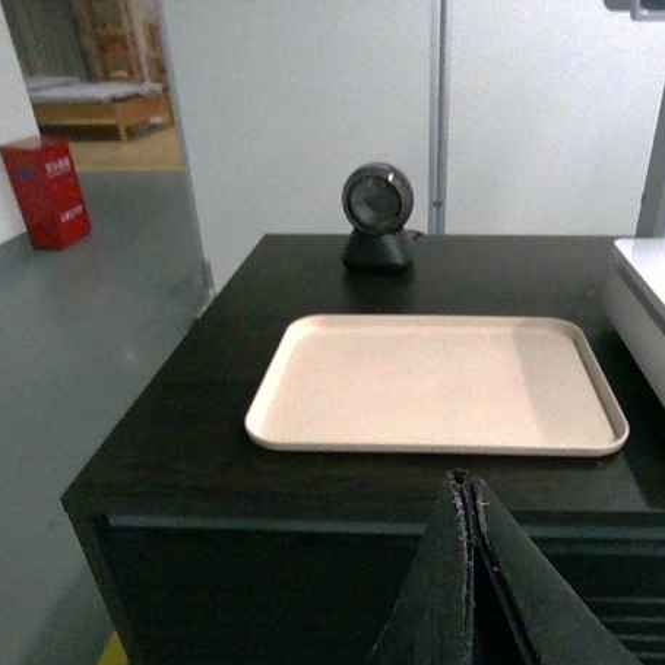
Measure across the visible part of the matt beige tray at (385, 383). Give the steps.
Actual span ≈ 29.9 cm
Edge pixels: (264, 381), (609, 387)
Span in the image = √((609 - 264)² + (387 - 381)²) = 345 px
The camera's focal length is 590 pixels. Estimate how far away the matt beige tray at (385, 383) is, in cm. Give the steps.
Depth = focal length × actual span / span in the image = 590 × 29.9 / 345 = 51.1 cm
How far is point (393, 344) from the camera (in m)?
0.598
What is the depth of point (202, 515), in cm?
41.2
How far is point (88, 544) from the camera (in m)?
0.430
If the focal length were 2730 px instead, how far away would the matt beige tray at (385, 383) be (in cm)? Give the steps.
Depth = focal length × actual span / span in the image = 2730 × 29.9 / 345 = 236.6 cm
